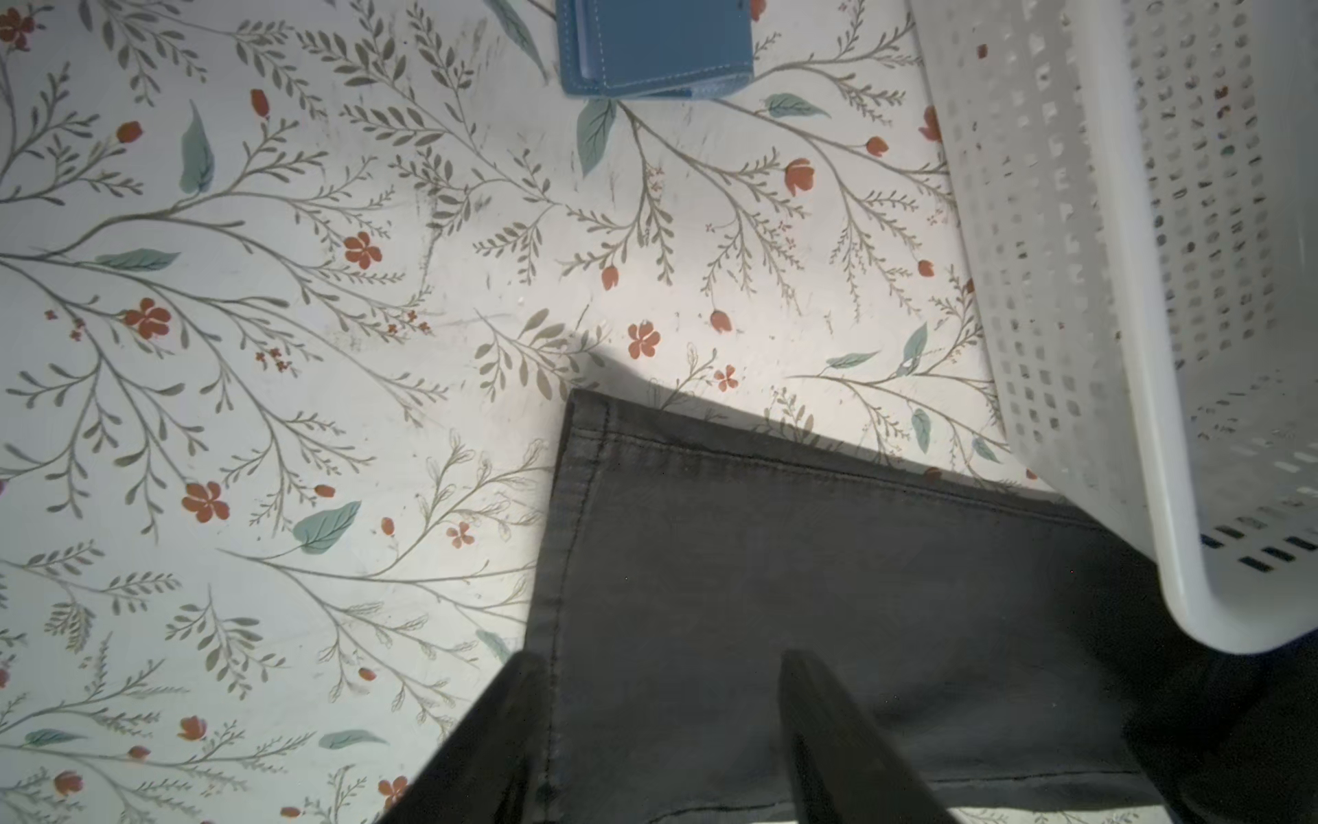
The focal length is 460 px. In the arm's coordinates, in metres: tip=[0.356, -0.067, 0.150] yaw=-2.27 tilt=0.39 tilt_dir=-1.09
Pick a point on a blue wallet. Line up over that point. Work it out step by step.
Blue wallet: pixel (633, 47)
Where the gripper would land: (615, 488)
Gap right in the image ~ 0.008 m
Gap up in the image ~ 0.178 m
Image right, in the arm's axes = (cos(yaw), sin(yaw)) = (cos(-2.27), sin(-2.27)) = (-0.644, -0.765)
Image up, in the arm's axes = (-sin(yaw), cos(yaw)) = (0.765, -0.644)
Move = gap right * image right + gap up * image up = 0.008 * (-0.644, -0.765) + 0.178 * (0.765, -0.644) = (0.131, -0.121) m
New position = tip + move = (0.356, -0.067) + (0.131, -0.121) = (0.487, -0.188) m
Length of the move = sqrt(0.131**2 + (-0.121)**2) = 0.178 m
Already lined up (within 0.02 m)? 0.178 >= 0.02, so no
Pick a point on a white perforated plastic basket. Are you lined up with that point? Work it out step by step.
White perforated plastic basket: pixel (1128, 118)
Where the gripper would land: (615, 488)
Gap right in the image ~ 0.132 m
Gap up in the image ~ 0.121 m
Image right, in the arm's axes = (cos(yaw), sin(yaw)) = (cos(-2.27), sin(-2.27)) = (-0.644, -0.765)
Image up, in the arm's axes = (-sin(yaw), cos(yaw)) = (0.765, -0.644)
Move = gap right * image right + gap up * image up = 0.132 * (-0.644, -0.765) + 0.121 * (0.765, -0.644) = (0.008, -0.179) m
New position = tip + move = (0.356, -0.067) + (0.008, -0.179) = (0.364, -0.246) m
Length of the move = sqrt(0.008**2 + (-0.179)**2) = 0.179 m
Lined up (within 0.02 m)? 0.179 >= 0.02, so no
